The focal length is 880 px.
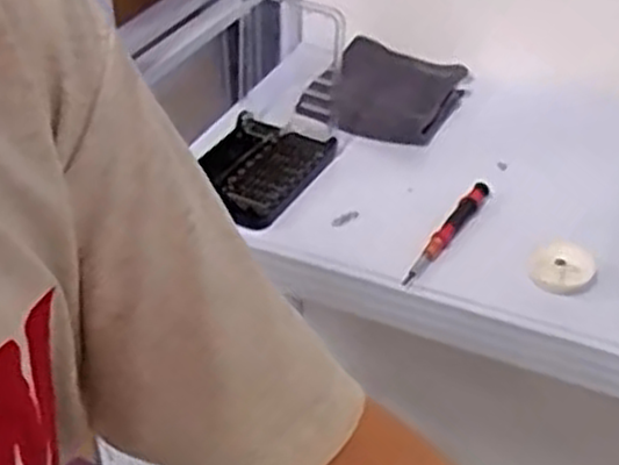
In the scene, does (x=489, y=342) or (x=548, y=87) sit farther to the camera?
(x=548, y=87)

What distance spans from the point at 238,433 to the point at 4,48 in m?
0.186

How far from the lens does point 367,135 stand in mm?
961

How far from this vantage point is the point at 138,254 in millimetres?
331

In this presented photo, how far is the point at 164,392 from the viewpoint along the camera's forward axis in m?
0.363

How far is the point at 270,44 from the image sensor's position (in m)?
1.148

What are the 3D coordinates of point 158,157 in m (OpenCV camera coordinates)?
(-0.059, -0.029, 0.345)

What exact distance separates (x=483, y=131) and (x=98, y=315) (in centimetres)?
91.0

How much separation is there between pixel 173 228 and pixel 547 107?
85.2 centimetres

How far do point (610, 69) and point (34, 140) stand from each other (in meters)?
0.883

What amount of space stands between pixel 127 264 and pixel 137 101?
6.4cm

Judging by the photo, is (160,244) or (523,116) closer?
(160,244)

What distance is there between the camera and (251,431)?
37.8 cm

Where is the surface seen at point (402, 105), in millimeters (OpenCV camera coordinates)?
(103, -141, 965)

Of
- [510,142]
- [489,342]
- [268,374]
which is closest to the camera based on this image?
[268,374]

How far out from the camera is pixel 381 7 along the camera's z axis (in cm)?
120.7

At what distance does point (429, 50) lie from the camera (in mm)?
1198

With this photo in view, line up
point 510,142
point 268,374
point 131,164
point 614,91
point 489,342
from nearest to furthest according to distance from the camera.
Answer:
point 131,164 < point 268,374 < point 489,342 < point 614,91 < point 510,142

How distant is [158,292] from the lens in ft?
1.112

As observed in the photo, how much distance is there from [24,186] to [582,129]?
90.0 centimetres

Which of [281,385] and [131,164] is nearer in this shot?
[131,164]

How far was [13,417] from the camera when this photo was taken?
0.945 feet

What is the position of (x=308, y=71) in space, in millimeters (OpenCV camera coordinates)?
(-1, -211, 1148)
